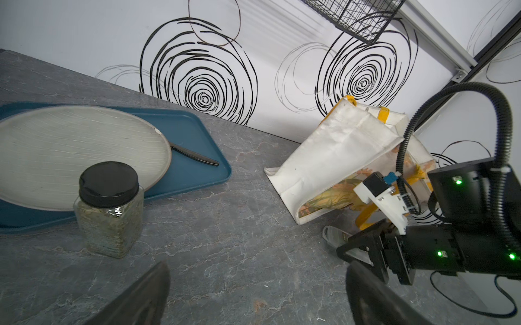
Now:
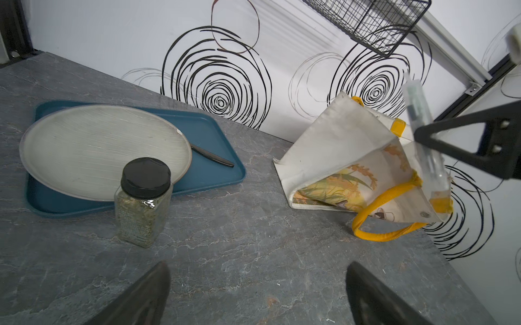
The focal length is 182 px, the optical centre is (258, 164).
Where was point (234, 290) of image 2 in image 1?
[218, 296]
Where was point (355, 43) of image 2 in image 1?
[340, 32]
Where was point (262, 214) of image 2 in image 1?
[249, 213]
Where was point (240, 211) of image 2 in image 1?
[225, 212]
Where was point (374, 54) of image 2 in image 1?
[360, 42]
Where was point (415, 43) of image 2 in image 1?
[400, 30]
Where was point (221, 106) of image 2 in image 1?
[206, 102]
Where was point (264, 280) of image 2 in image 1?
[251, 283]
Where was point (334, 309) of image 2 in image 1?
[325, 306]
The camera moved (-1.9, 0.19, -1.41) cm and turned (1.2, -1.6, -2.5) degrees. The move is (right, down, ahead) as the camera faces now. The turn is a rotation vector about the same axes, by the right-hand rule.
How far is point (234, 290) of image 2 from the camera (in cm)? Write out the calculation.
Match in image 1: (218, 296)
Lens distortion: small, but non-square pixels can throw off triangulation
Depth by eye ~ 24.2 cm
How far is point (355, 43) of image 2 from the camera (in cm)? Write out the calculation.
Match in image 1: (340, 32)
Lens distortion: small, but non-square pixels can throw off triangulation
Depth by eye ~ 50.1 cm
